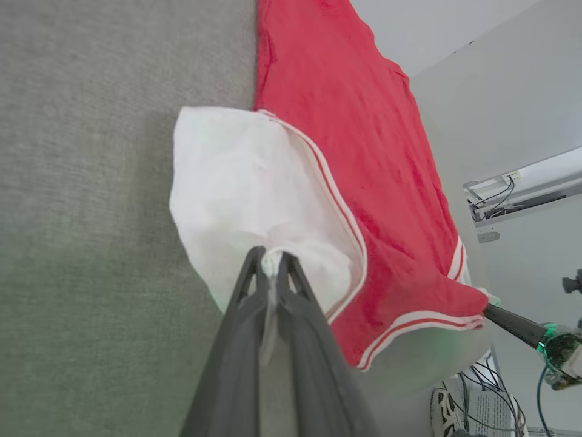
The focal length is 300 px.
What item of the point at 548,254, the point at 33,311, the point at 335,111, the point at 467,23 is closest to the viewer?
the point at 33,311

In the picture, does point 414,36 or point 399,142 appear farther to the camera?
point 414,36

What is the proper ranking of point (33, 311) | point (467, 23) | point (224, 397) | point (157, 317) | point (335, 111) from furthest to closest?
point (467, 23) → point (335, 111) → point (157, 317) → point (33, 311) → point (224, 397)

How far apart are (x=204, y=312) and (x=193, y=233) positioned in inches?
2.01

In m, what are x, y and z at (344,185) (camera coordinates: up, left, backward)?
(0.026, -0.041, -0.239)

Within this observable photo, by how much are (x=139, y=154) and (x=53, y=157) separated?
35 mm

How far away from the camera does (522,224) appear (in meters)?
1.490

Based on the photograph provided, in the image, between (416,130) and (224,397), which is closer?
(224,397)

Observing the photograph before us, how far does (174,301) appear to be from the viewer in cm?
14.1

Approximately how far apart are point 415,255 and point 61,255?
0.283m

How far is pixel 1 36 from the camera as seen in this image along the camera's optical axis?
108mm

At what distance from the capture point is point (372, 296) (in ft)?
0.732

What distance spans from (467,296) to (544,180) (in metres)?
1.786

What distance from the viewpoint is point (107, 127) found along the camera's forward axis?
5.12 inches

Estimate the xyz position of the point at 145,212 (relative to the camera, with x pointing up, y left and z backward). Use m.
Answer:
(0.003, 0.068, -0.136)

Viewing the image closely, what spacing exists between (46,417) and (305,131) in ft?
0.684

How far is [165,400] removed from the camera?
5.34 inches

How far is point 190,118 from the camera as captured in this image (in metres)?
0.132

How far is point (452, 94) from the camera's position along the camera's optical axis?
0.939 meters

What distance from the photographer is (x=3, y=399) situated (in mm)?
97

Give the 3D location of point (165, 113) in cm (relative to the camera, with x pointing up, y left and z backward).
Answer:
(5.5, 6.6, -15.1)

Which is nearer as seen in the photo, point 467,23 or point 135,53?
point 135,53

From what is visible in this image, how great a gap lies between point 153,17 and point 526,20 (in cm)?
90.6
